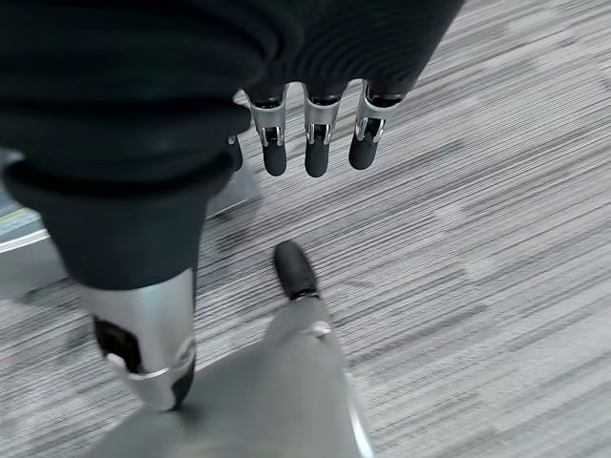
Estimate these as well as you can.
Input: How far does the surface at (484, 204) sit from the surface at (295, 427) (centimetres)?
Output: 60.7
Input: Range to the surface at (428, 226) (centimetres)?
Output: 56.7
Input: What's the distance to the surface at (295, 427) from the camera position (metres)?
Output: 0.104
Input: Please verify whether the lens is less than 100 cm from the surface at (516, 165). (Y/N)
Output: Y
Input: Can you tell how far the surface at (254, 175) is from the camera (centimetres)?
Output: 57.8
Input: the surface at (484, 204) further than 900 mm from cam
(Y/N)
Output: N
